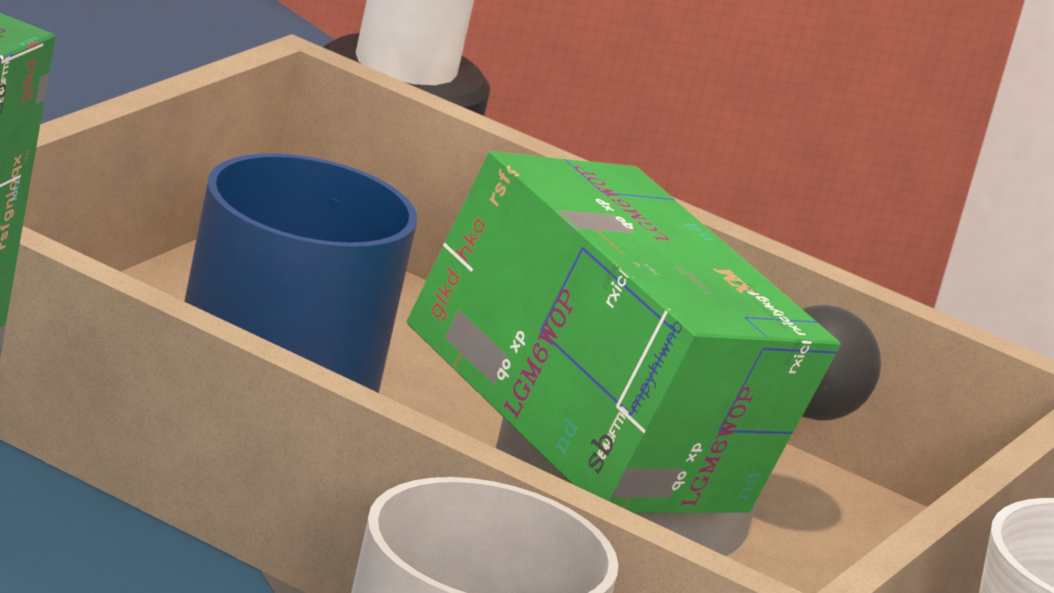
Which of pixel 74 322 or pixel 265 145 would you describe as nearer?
pixel 74 322

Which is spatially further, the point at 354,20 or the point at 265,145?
the point at 354,20

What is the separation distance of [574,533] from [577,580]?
1.5cm

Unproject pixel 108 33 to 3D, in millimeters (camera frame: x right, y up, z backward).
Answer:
(-193, 121, -1608)

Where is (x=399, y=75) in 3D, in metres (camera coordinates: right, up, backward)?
(-0.056, 0.097, -1.535)

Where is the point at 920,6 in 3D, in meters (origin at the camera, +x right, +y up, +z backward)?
(0.408, 0.301, -3.620)

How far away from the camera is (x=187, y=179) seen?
1390 mm

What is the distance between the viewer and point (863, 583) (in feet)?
3.655

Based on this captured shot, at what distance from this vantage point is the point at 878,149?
3687mm

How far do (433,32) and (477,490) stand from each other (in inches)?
18.25

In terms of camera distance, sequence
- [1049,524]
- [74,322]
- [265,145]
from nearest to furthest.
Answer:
[1049,524] < [74,322] < [265,145]

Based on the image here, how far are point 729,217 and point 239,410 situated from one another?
2540 mm

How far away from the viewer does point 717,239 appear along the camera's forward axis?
47.95 inches

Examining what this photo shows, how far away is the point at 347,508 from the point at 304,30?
541mm

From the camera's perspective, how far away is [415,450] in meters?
1.145

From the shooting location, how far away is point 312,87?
1432 millimetres

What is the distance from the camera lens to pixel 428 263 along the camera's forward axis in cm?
142.6

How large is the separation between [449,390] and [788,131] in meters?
2.349

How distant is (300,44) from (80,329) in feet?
0.879

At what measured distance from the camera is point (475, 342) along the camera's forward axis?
1.197 m

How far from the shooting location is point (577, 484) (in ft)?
3.809

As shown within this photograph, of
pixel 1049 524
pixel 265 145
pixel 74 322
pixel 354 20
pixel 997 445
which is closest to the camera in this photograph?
pixel 1049 524

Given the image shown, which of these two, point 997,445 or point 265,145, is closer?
point 997,445
